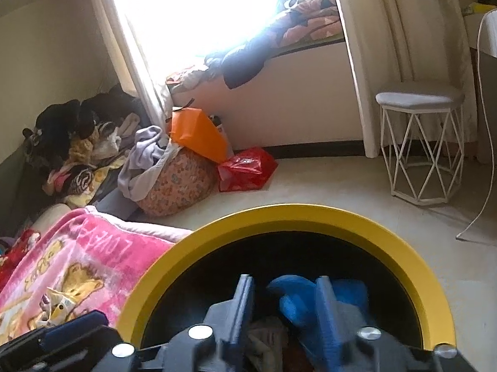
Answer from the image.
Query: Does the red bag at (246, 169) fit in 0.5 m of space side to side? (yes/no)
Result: yes
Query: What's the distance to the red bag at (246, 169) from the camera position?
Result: 143.3 cm
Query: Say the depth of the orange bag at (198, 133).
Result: 139.5 cm
